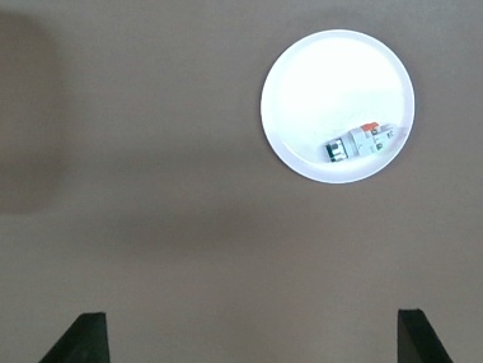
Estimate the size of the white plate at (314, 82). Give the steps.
Actual size ≈ 18.5 cm
Edges: (283, 161), (392, 52)
Size in the image = √((392 − 283)² + (161 − 52)²) = 154 px
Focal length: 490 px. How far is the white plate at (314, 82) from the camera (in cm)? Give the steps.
Distance from the camera = focal length × actual size / size in the image = 490 × 18.5 / 154 = 58.9 cm
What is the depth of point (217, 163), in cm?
62.3
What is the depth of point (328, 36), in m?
0.585
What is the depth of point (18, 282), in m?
0.655
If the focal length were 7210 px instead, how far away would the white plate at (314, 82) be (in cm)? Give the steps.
Distance from the camera = focal length × actual size / size in the image = 7210 × 18.5 / 154 = 866.1 cm
